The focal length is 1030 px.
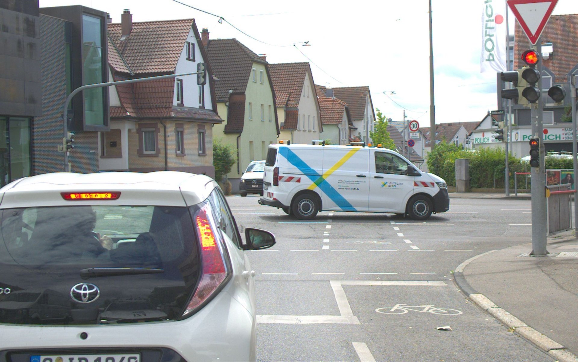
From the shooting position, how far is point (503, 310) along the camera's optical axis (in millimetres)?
10617

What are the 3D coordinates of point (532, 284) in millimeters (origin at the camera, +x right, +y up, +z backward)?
(2984, -1290, -12517)

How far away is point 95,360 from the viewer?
4.81m

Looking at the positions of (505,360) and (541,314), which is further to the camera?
(541,314)

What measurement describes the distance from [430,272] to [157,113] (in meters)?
48.4

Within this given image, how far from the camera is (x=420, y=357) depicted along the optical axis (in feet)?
27.1

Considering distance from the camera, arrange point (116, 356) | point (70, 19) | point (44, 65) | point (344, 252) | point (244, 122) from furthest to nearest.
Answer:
point (244, 122) > point (70, 19) > point (44, 65) > point (344, 252) > point (116, 356)

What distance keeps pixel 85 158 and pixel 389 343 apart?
145 feet

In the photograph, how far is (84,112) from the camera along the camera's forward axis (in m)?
51.8

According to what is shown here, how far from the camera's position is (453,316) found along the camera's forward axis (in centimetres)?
1060

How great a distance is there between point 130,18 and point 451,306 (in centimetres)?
5681

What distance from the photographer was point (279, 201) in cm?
2662

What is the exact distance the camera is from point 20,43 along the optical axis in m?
44.9

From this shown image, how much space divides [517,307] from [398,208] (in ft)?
53.6

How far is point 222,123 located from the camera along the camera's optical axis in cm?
6944

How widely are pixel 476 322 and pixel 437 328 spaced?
500 millimetres

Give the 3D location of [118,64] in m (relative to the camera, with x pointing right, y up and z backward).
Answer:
(-10.00, 6.63, -61.05)

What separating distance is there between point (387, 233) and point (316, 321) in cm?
1313

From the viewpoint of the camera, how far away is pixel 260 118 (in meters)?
77.6

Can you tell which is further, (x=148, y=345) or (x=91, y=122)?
(x=91, y=122)

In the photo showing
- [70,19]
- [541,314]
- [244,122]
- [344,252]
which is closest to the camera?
[541,314]

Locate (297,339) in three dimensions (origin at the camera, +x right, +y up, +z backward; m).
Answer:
(0.09, -1.42, -9.08)

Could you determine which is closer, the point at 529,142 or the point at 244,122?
the point at 529,142
